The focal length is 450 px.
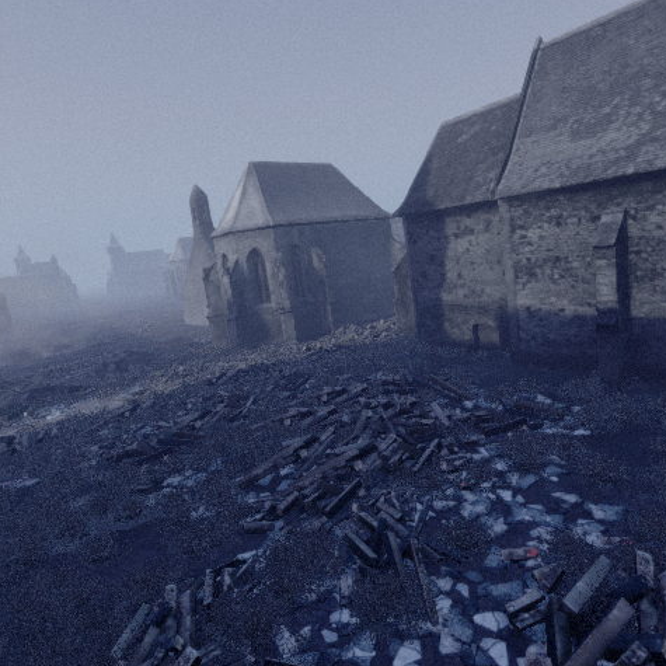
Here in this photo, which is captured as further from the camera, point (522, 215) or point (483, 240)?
point (483, 240)

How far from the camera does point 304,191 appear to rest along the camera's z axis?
101 ft

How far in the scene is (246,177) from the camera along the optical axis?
97.4 feet

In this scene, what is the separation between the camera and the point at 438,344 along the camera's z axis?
74.6 ft

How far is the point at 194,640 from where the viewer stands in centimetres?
725

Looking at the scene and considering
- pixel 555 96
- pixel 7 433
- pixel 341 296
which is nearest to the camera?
pixel 555 96

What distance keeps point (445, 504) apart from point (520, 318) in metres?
10.5

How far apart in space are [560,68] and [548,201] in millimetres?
6112

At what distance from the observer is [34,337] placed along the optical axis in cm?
5633

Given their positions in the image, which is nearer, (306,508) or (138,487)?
(306,508)

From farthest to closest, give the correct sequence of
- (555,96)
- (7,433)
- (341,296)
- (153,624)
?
(341,296)
(7,433)
(555,96)
(153,624)

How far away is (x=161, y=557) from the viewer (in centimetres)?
886

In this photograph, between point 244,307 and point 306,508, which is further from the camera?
point 244,307

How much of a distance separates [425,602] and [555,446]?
18.9ft

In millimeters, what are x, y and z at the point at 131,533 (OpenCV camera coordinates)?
(-4446, 4406, 10836)

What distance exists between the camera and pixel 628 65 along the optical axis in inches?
562

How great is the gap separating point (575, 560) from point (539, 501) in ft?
7.39

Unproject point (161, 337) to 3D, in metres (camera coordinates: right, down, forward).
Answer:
(-15.03, 0.17, 41.46)

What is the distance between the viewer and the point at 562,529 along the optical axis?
26.2 feet

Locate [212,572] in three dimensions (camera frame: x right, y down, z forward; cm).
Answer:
(-214, 429, 872)

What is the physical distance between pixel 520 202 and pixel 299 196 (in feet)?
56.9

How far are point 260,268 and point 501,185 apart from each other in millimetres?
16573

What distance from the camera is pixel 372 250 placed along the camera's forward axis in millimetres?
32589
